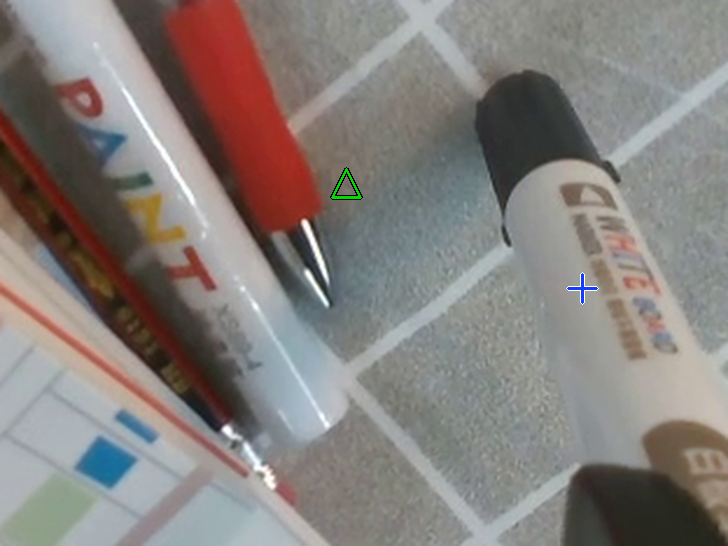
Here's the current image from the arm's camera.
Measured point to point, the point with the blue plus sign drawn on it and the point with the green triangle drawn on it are 79 mm apart.
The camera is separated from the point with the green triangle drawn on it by 229 mm.
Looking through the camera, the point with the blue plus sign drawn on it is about 157 mm away.
